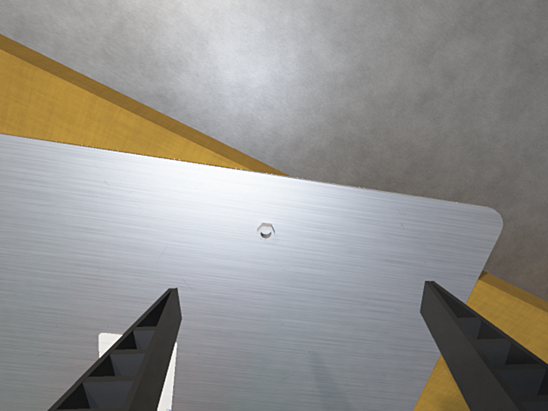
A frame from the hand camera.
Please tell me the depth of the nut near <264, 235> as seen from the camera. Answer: 0.233 meters
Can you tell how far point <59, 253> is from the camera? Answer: 0.236 meters
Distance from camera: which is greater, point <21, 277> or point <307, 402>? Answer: Point <307, 402>
